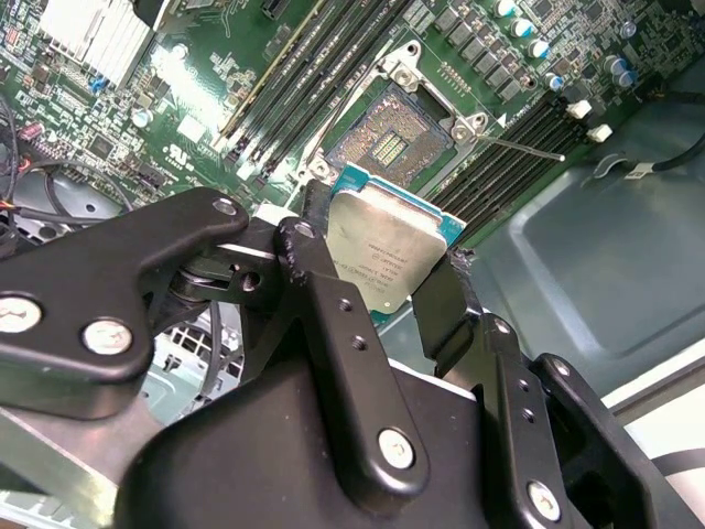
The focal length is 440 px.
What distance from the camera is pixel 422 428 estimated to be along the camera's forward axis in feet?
0.251

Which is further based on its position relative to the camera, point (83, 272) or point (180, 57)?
point (180, 57)

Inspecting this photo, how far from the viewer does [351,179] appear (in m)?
0.136

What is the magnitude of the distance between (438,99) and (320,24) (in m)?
0.075

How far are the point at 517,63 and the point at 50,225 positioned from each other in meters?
0.294

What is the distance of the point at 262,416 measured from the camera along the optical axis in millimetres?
65

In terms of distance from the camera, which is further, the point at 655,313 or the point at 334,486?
the point at 655,313

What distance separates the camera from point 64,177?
0.287 meters

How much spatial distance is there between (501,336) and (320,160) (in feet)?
0.578

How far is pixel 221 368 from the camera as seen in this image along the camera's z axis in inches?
13.15

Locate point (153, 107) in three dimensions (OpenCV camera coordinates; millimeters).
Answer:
(-113, -89, 249)

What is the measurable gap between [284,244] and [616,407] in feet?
0.455

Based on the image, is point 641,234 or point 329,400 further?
point 641,234

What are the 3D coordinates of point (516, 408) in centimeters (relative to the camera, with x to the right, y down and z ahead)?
(3.2, 2.8, 8.4)

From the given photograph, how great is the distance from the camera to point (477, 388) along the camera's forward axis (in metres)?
0.096

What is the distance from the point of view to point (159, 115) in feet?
0.824

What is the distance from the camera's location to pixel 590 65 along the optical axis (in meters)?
0.235

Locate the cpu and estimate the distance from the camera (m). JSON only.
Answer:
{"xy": [386, 248], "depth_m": 0.145}
